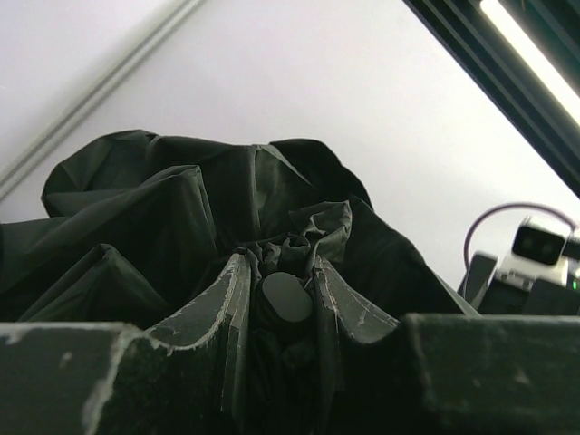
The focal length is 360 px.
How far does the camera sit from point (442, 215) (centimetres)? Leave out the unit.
78.8

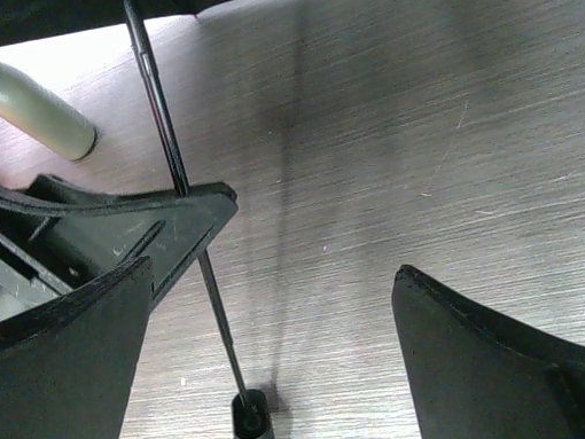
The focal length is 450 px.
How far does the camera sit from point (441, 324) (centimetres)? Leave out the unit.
10.7

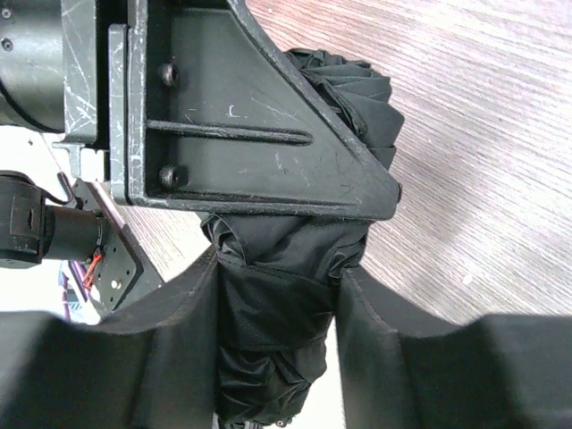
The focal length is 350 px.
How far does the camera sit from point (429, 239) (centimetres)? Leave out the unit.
23.2

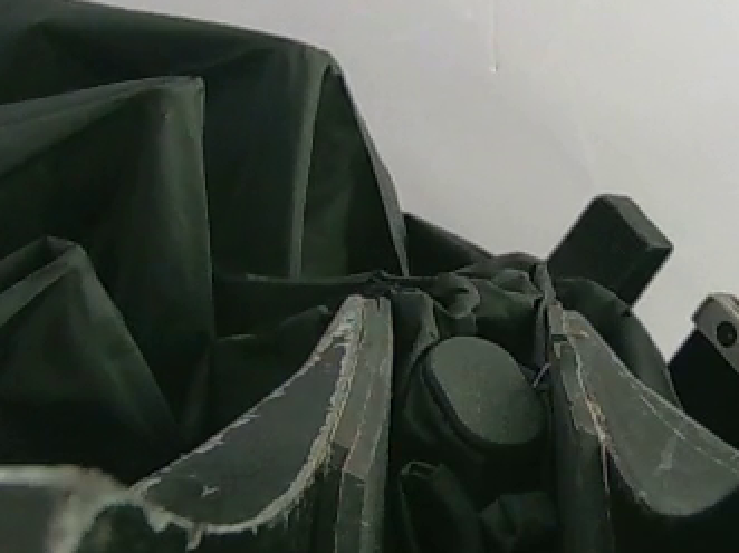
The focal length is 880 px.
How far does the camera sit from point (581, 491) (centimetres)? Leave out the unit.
8.4

